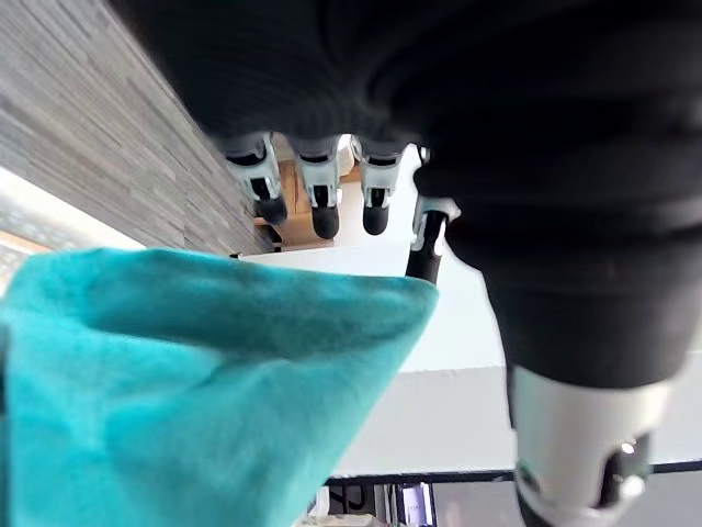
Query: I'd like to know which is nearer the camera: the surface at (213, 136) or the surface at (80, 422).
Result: The surface at (80, 422)
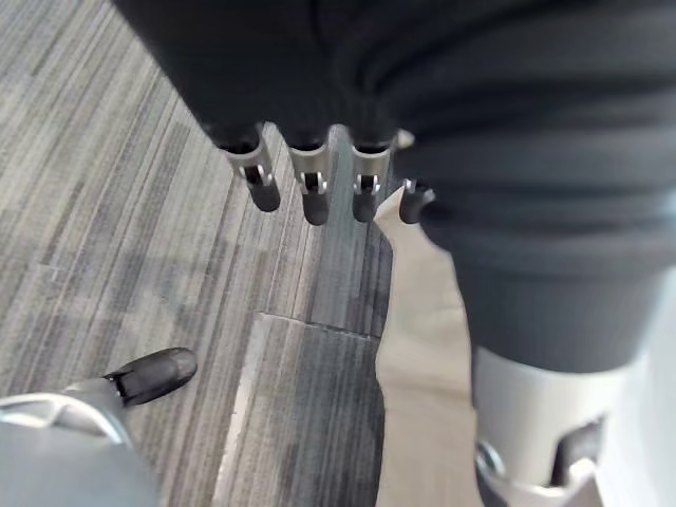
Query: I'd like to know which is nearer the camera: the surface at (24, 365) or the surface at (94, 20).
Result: The surface at (24, 365)
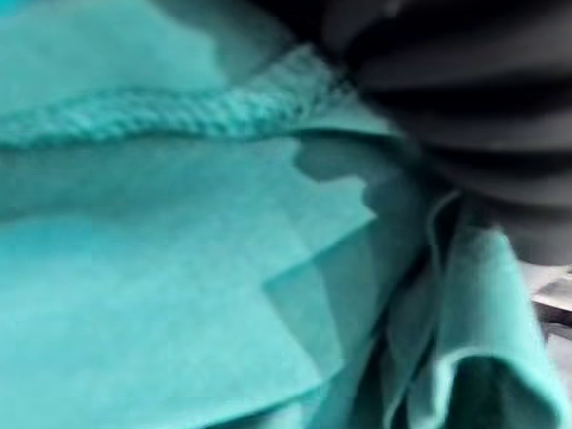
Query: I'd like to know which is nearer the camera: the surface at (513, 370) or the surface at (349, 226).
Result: The surface at (513, 370)
